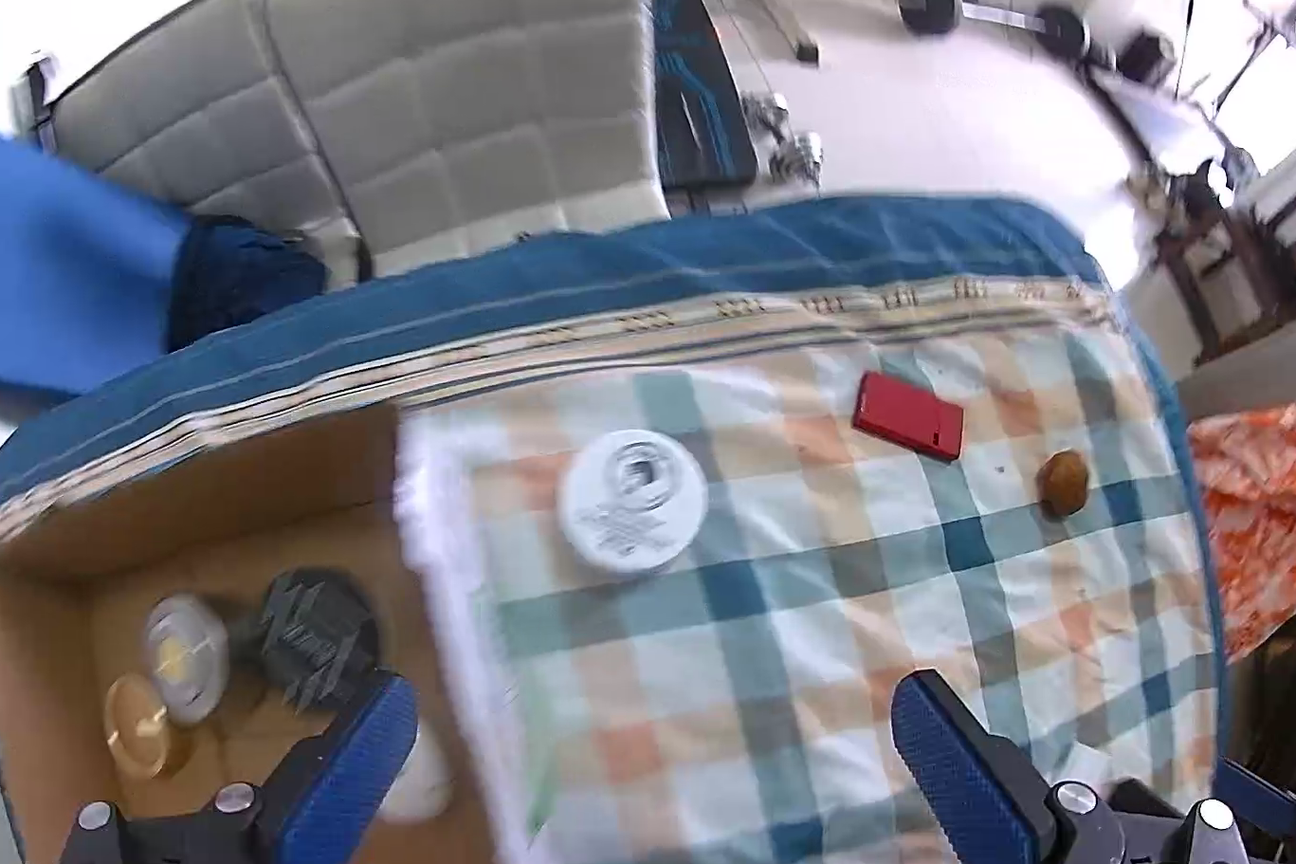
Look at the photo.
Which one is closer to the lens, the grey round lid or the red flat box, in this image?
the grey round lid
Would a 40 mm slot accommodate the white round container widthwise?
no
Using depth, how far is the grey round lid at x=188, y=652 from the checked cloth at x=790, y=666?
316 mm
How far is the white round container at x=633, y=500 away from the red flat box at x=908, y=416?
169 mm
